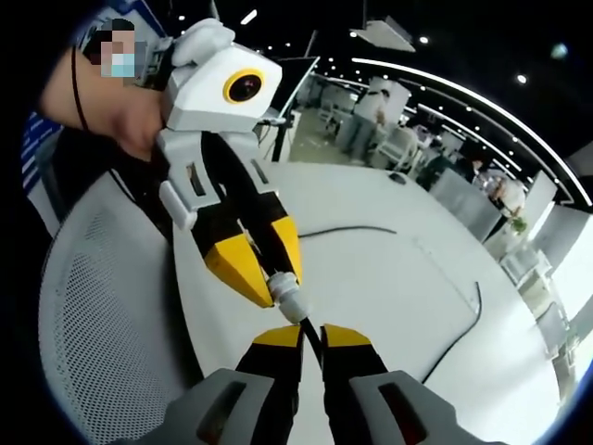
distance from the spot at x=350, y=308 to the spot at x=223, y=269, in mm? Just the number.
248
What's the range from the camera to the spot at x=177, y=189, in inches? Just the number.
3.7
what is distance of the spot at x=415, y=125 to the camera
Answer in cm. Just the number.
254.4
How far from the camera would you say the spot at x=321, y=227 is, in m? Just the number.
0.433
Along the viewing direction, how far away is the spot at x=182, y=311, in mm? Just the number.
214
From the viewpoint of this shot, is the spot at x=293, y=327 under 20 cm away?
yes
